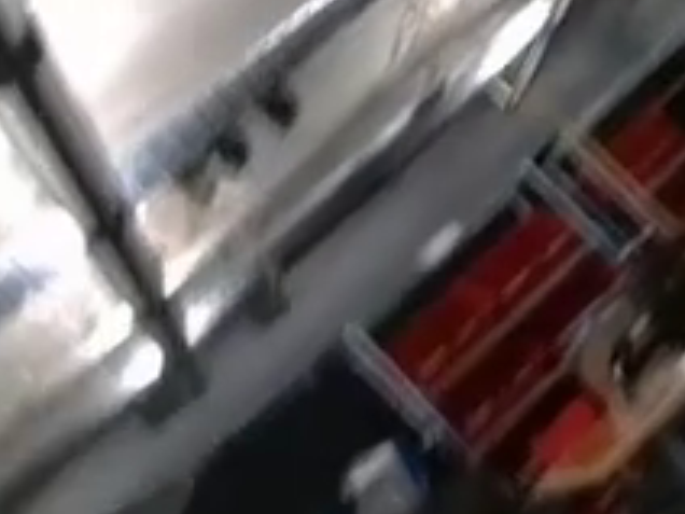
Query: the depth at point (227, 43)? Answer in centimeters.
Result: Depth: 399.5 centimeters.
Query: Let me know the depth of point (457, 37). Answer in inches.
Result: Around 187.9 inches.
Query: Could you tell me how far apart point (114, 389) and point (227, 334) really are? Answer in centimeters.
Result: 59.2 centimeters
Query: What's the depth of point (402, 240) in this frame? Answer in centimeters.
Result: Looks like 471.4 centimeters.
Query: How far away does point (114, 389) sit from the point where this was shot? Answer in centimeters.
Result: Looks like 422.6 centimeters.
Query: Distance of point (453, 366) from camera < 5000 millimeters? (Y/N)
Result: Y
